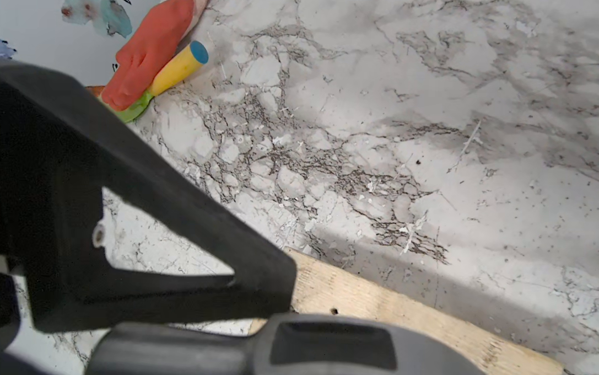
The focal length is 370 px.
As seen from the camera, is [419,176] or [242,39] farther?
[242,39]

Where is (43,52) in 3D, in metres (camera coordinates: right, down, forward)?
(-0.367, -0.177, 0.582)

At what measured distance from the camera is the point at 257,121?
41.9 cm

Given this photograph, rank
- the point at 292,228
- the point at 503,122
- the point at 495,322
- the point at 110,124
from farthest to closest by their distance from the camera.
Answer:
the point at 292,228
the point at 503,122
the point at 495,322
the point at 110,124

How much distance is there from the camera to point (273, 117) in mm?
410

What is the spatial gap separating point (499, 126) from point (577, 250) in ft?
0.349

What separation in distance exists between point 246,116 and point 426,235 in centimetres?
24.1

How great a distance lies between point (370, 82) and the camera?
369mm

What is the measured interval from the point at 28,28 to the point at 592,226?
0.691 metres

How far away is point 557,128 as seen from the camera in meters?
0.274

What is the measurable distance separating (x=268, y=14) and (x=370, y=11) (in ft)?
0.442

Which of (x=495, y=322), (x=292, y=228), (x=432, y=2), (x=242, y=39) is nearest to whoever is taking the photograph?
(x=495, y=322)

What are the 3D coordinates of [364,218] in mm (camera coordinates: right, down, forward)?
(57, 26, 316)

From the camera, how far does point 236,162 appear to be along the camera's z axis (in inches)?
16.12

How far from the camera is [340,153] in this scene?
353mm

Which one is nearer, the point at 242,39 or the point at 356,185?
the point at 356,185

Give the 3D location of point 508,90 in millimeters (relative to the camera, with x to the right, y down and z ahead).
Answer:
(172, -72, 303)

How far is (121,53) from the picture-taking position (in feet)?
1.787

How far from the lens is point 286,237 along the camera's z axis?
0.344m

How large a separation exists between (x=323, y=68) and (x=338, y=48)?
0.025 meters

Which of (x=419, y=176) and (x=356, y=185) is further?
(x=356, y=185)

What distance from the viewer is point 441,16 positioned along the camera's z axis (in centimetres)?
36.1

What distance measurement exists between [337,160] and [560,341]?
219 millimetres
